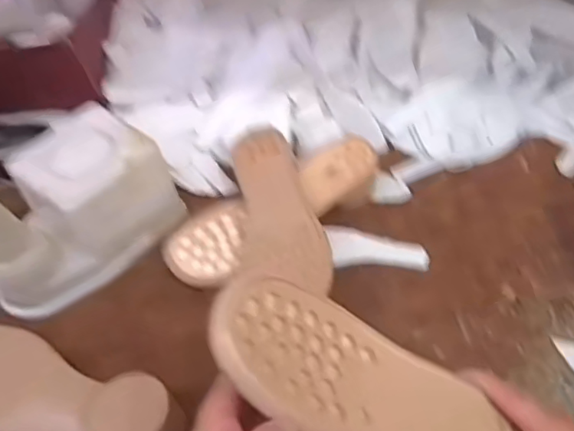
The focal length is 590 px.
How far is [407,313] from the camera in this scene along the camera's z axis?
58.9cm

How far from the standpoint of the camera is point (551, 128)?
0.719m

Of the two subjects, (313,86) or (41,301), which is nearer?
(41,301)

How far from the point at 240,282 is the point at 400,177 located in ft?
1.300

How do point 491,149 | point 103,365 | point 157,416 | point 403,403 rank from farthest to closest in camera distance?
point 491,149 → point 103,365 → point 157,416 → point 403,403

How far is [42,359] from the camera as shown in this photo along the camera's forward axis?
586 millimetres

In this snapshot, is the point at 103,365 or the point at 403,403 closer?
the point at 403,403

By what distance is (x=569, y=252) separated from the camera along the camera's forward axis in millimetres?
612

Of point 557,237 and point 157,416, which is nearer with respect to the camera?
point 157,416

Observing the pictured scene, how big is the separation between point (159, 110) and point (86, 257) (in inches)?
7.90

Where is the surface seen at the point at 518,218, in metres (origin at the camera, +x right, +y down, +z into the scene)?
(0.262, 0.003, 0.648)

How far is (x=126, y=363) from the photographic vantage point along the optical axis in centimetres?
60.3

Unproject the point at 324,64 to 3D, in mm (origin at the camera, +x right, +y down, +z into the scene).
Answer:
(49, -185, 741)

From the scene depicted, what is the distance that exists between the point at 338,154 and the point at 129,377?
0.319 m

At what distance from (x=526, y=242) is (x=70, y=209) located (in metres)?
0.464

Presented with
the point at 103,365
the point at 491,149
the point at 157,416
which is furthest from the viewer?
the point at 491,149

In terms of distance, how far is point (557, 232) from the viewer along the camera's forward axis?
62.9 centimetres

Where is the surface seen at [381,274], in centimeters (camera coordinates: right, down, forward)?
(10.0, 6.3, 61.7)

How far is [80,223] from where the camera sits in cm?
58.3

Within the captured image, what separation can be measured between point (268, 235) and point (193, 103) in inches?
8.51

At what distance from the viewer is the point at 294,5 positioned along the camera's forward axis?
76.8 centimetres

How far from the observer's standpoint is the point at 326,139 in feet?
2.424

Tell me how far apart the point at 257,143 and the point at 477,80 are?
1.017 feet
